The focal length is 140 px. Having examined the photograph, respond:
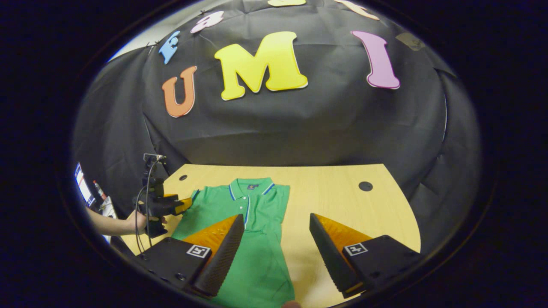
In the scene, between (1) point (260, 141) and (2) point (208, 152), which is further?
(2) point (208, 152)

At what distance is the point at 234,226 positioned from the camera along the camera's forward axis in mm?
115

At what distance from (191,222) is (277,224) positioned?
0.922ft

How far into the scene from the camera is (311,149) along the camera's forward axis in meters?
0.536

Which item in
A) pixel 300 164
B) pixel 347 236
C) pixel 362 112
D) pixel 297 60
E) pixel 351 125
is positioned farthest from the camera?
pixel 300 164

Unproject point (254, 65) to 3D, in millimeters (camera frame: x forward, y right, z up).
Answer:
(396, -73, 387)

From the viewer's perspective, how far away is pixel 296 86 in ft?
1.328

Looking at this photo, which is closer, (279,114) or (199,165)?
(279,114)

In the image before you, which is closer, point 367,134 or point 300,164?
point 367,134

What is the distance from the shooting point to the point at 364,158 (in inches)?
19.66

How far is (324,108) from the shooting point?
0.420m

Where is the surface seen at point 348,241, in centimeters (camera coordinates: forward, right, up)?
(7.7, 5.8, -7.5)

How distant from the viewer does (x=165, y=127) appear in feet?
2.049

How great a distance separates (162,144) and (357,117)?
1.100 m

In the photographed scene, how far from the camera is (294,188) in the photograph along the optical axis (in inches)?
18.62

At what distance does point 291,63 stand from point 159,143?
0.953m

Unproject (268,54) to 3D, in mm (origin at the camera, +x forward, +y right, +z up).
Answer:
(361, -21, 428)

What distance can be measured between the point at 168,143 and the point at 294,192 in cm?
82.7

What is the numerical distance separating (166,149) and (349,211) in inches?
41.65

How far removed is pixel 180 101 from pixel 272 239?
792mm

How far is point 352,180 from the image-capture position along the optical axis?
1.457ft

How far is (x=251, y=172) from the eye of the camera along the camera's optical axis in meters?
0.606

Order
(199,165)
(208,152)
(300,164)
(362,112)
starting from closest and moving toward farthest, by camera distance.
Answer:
(362,112)
(300,164)
(208,152)
(199,165)
